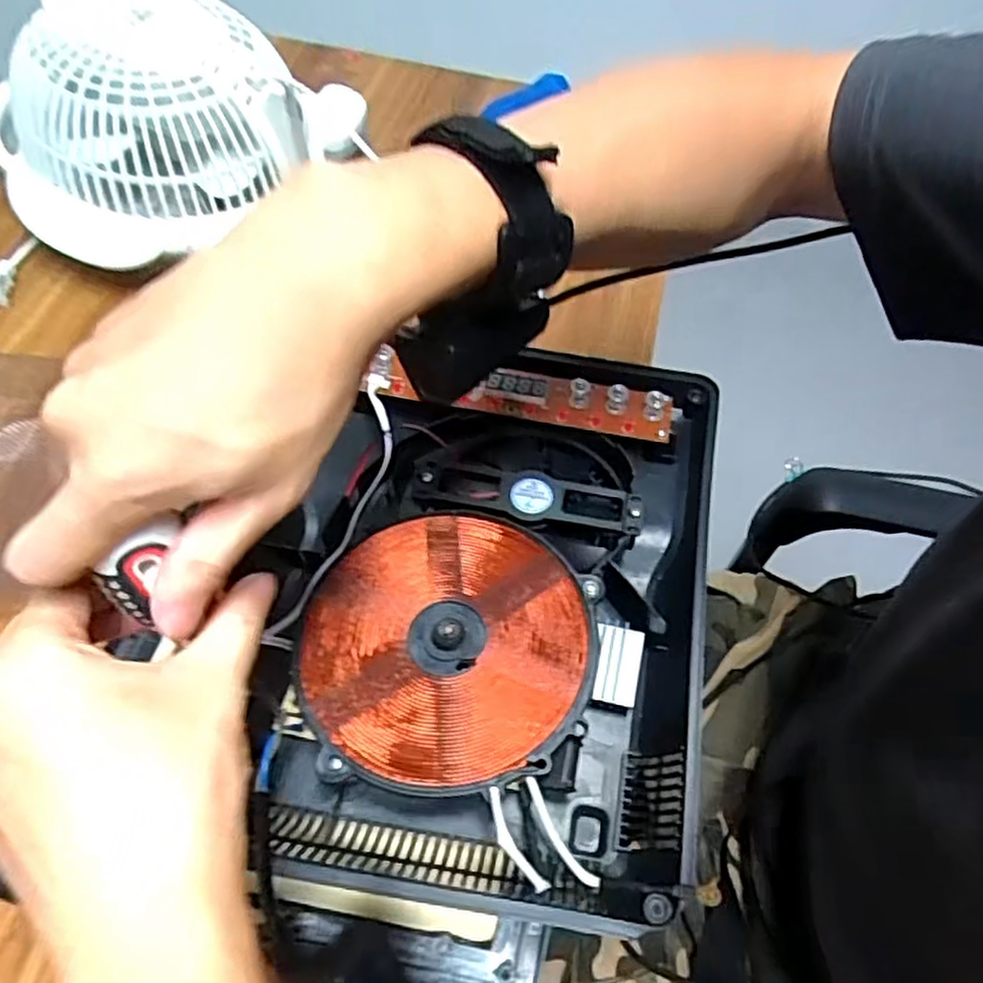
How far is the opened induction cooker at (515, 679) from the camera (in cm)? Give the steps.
Endpoints: (537, 350), (541, 925)
Real size ≈ 33.8 cm
Size in pixels = √((541 - 537)² + (925 - 350)²) = 575 px
Focal length ≈ 730 px
Depth = focal length × real size / size in pixels = 730 × 33.8 / 575 = 42.9 cm
